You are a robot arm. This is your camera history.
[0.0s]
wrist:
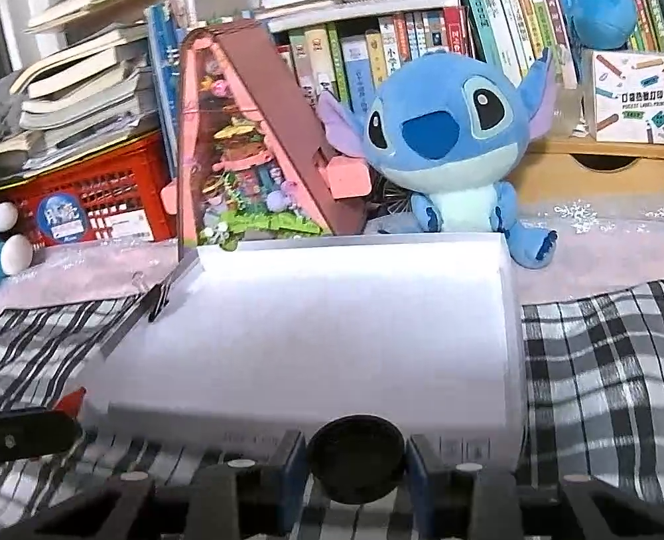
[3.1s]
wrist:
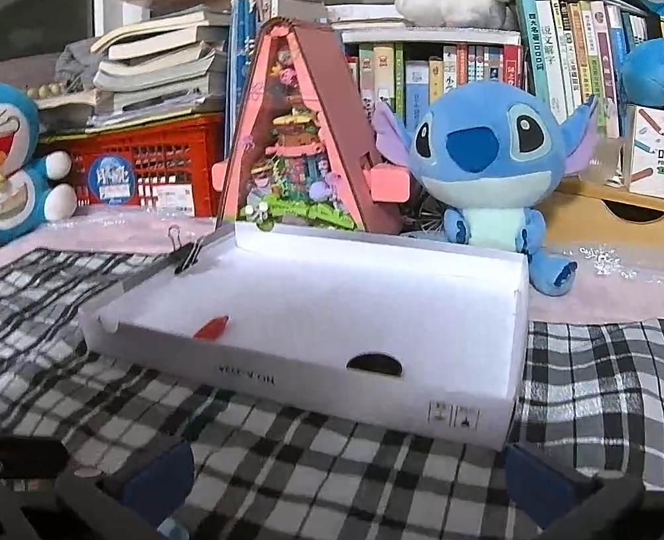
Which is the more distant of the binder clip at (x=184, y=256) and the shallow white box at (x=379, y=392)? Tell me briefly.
The binder clip.

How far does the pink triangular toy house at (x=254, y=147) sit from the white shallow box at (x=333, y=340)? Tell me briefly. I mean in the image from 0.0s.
Estimated: 0.205 m.

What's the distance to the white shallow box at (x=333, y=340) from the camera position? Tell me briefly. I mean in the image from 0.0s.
The white shallow box at (x=333, y=340) sits about 0.366 m away.

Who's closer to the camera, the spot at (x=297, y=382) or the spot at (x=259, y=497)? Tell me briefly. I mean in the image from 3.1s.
The spot at (x=259, y=497), I think.

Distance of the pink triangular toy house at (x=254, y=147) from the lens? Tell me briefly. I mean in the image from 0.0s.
Its depth is about 0.455 m.

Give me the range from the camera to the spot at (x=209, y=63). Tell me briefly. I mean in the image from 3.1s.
Approximately 0.556 m.

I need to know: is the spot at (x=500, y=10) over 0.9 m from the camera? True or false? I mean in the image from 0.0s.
False

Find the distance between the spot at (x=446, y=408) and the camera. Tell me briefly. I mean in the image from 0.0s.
The depth is 0.287 m.

